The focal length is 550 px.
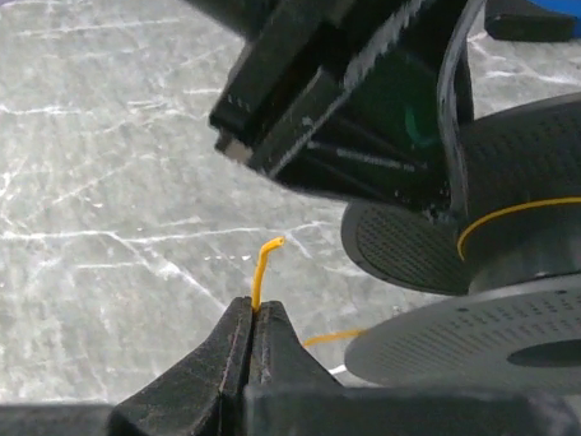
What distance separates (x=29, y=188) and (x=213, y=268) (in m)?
0.20

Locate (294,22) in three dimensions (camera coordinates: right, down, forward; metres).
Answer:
(0.001, -0.047, 0.135)

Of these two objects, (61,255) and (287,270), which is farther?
(61,255)

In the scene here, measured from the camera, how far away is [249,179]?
0.44 meters

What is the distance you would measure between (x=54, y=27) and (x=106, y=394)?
1.317 feet

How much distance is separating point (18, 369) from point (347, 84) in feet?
1.23

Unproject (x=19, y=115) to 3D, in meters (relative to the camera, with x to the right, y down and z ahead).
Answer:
(-0.264, -0.100, 0.536)

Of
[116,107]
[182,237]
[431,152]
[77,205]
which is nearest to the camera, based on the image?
[431,152]

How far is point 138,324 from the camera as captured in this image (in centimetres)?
40.5

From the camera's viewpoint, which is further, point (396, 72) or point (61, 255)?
point (61, 255)

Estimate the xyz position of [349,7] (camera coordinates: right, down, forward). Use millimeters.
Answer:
(14, -49, 131)

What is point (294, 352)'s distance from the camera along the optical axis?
0.10 metres

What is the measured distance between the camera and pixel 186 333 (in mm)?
393

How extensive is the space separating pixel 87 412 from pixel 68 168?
19.57 inches

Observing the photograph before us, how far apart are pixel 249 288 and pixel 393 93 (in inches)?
10.33

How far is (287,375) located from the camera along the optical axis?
0.290 feet

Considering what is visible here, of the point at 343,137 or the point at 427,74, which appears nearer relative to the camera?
the point at 427,74

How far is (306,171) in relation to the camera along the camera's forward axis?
0.597 feet

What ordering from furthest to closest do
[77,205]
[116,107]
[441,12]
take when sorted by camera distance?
[116,107] → [77,205] → [441,12]

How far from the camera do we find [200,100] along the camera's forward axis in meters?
0.49

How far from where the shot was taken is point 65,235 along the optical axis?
458 millimetres

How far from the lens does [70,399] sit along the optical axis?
390mm
